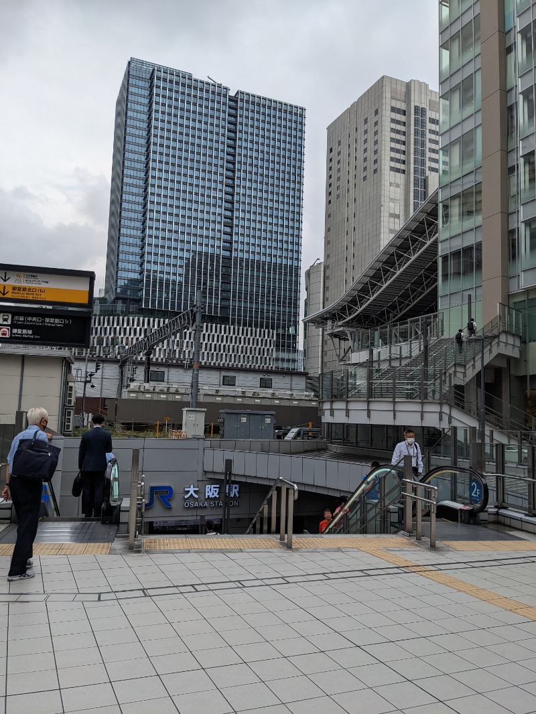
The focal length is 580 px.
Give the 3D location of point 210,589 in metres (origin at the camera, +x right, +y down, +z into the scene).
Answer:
(-0.58, 2.33, 5.77)

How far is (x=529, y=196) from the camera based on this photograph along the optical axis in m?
27.4

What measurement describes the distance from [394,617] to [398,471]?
5068mm

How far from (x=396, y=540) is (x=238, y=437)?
24971 mm

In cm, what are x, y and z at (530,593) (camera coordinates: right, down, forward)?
(285, 257, 625)

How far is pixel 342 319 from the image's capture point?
50.2m

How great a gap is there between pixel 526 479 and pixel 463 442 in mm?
1808

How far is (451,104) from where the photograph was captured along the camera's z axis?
111ft

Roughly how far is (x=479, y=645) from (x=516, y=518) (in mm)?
6465

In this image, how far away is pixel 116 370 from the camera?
72.4 m

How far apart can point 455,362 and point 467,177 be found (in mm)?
12030

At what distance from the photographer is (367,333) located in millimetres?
42250

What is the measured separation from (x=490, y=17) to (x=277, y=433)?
96.0 feet

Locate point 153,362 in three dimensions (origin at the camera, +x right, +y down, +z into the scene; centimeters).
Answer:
(-1409, 70, 7100)

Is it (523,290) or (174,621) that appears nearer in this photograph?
(174,621)

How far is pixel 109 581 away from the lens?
588 centimetres

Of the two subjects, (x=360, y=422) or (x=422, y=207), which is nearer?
(x=360, y=422)

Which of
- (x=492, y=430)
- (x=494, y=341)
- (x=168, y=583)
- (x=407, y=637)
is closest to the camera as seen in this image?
(x=407, y=637)

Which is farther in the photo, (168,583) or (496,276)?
(496,276)

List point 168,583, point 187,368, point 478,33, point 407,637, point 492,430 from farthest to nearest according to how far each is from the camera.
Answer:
point 187,368
point 478,33
point 492,430
point 168,583
point 407,637

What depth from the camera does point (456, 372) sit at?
85.5 ft

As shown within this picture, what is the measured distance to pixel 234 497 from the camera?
93.0 ft

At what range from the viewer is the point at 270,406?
53.1 metres
